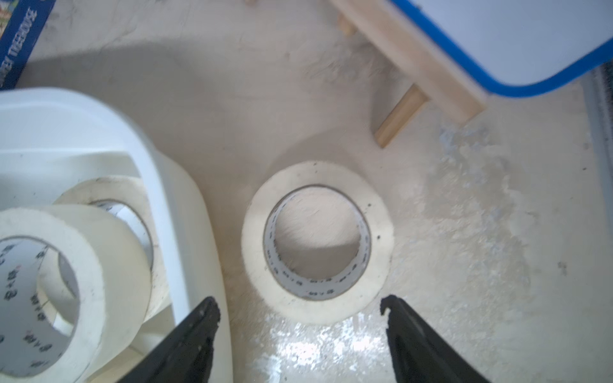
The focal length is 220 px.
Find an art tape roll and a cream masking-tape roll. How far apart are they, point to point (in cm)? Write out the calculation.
Art tape roll: pixel (311, 301), depth ≈ 16.2 cm
Cream masking-tape roll: pixel (116, 192), depth ≈ 17.1 cm
Difference in the image plane ≈ 17.4 cm
Depth difference = 17.1 - 16.2 = 0.9 cm
Straight-line distance = √(difference in the image plane² + depth difference²) = √(17.4² + 0.9²) = 17.4 cm
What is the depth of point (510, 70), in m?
0.10
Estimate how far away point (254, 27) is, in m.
0.21
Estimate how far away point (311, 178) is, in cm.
16.4
